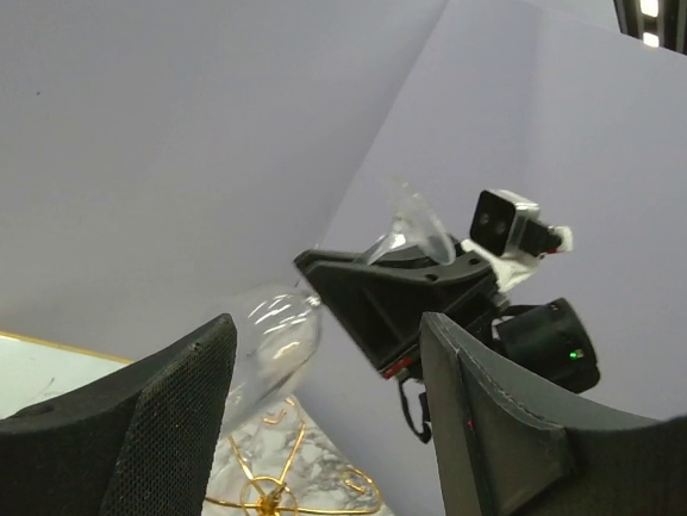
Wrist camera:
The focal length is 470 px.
Looking through the camera, the point at x=47, y=384 is about 66.9 cm away.
Along the camera's viewing axis, the point at x=213, y=229 is 85.3 cm out.
The distance from the camera to the point at x=654, y=25 exceeds that to the point at x=555, y=113 by 239.2 cm.
The depth of the point at x=550, y=111 is 77.2 cm.
In the real scene, the point at x=555, y=113 and the point at x=326, y=107 are separated by 39.5 cm, point to point.
Comparing the point at x=661, y=224 with the point at x=326, y=107, the object at greater depth is the point at x=326, y=107.
